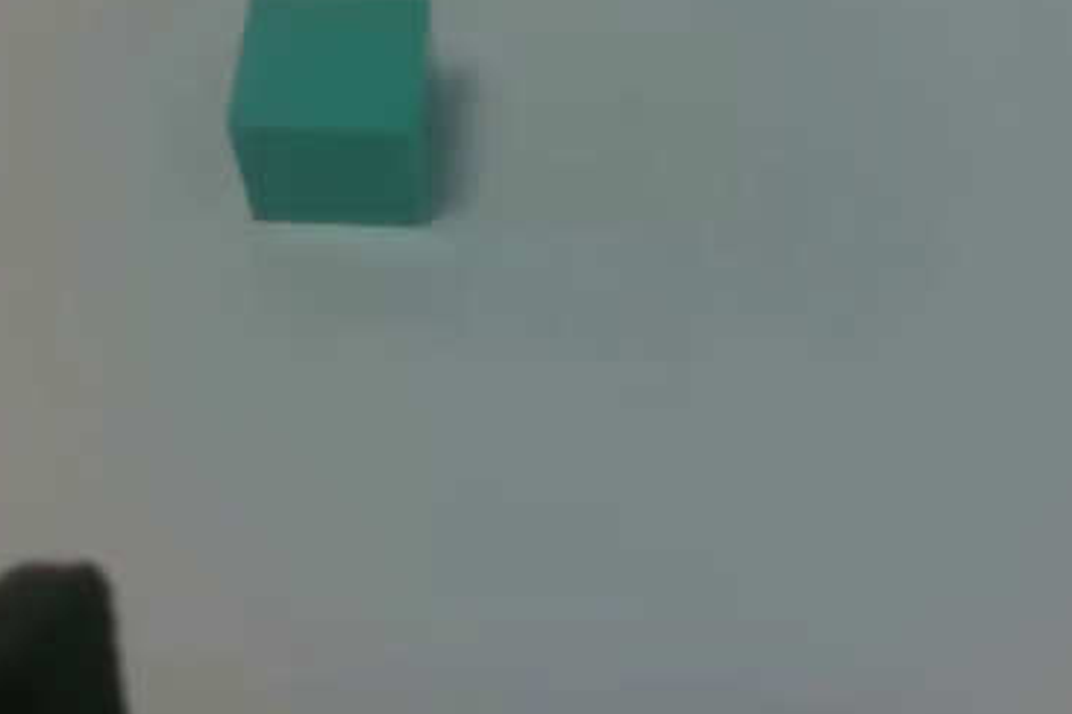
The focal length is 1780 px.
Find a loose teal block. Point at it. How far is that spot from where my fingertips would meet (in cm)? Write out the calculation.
Where the fingertips would meet: at (662, 621), depth ≈ 12.0 cm
Loose teal block: at (330, 101), depth ≈ 37.7 cm
Ahead = object depth - fingertip depth = 37.7 - 12.0 = 25.7 cm
Right of the fingertips ≈ -6.5 cm
Down from the fingertips ≈ -4.6 cm
Straight-line distance = √(ahead² + right² + down²) = √(25.7² + (-6.5)² + (-4.6)²) = 26.9 cm
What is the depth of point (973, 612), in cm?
35.8
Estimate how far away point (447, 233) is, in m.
0.405
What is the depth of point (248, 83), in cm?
37.8
